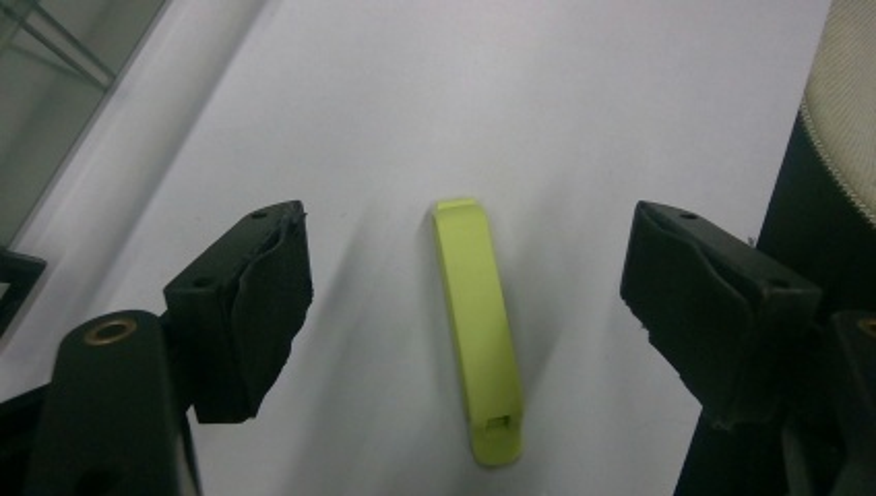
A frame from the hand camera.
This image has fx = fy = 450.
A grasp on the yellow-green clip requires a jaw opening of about 0.013 m.
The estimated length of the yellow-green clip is 0.068 m.
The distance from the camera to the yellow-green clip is 0.108 m.
